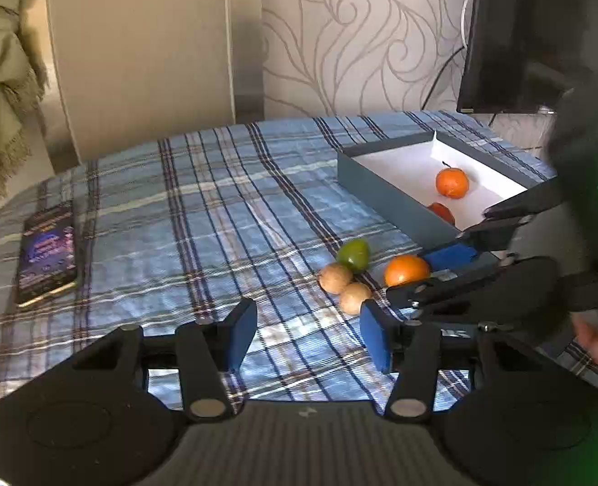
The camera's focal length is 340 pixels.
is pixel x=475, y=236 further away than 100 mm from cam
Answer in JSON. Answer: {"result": true}
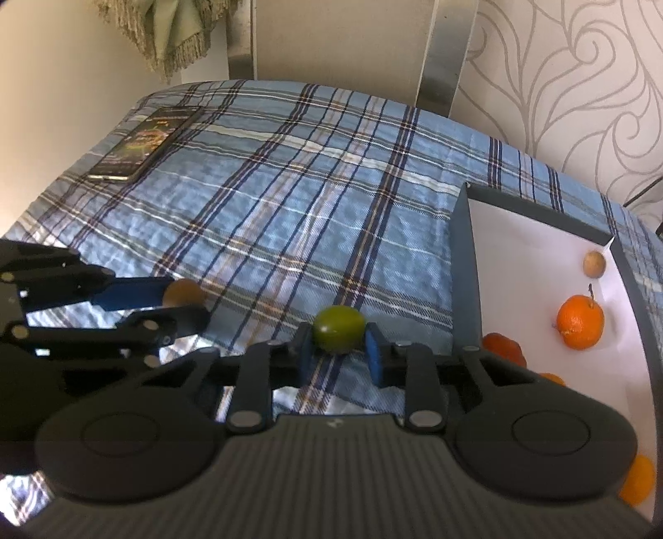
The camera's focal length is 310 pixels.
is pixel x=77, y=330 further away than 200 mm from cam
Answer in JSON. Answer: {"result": false}
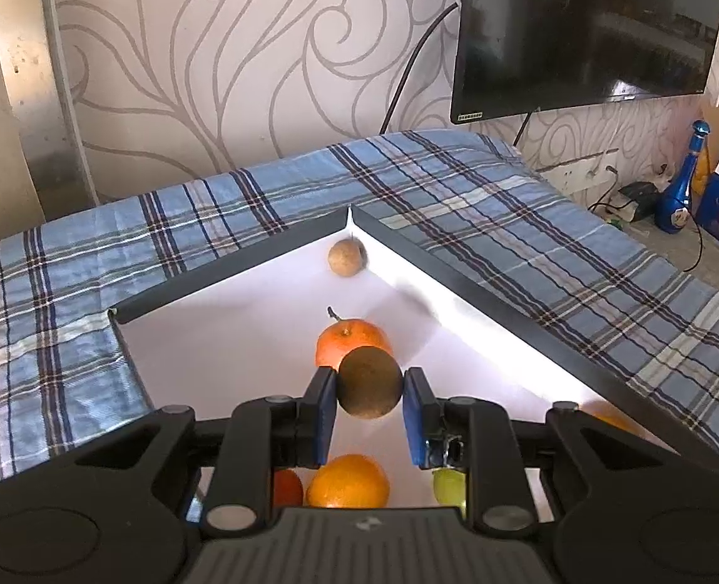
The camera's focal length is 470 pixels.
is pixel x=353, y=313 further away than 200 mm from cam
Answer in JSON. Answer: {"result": true}
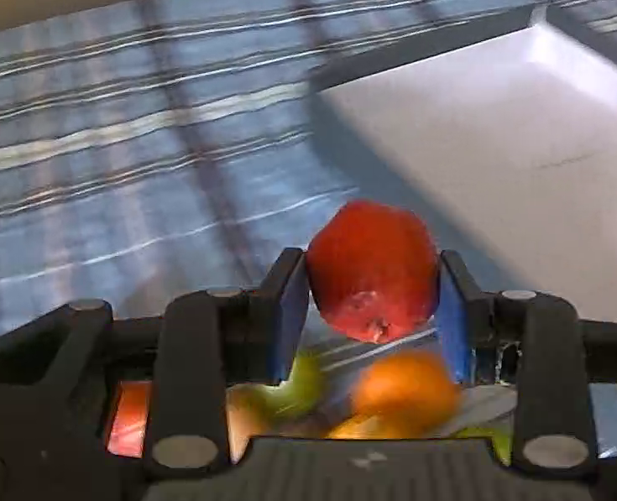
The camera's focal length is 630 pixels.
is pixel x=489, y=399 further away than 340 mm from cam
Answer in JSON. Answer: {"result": false}
